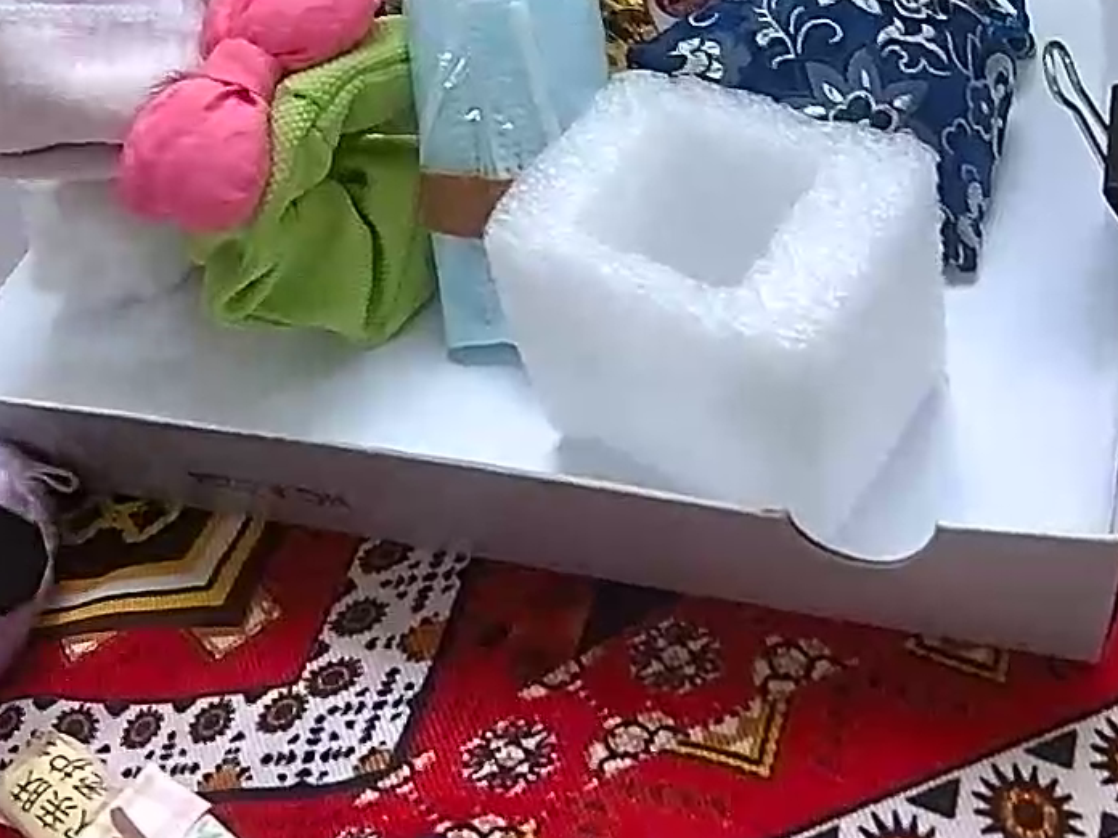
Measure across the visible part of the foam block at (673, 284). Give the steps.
Physical size ≈ 7.7 cm
Endpoints: (487, 236), (942, 355)
Size in pixels = sqrt((942 - 487)^2 + (355 - 236)^2) = 470 px
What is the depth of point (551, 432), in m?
0.226
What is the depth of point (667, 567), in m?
0.194
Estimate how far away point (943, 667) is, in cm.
18.4
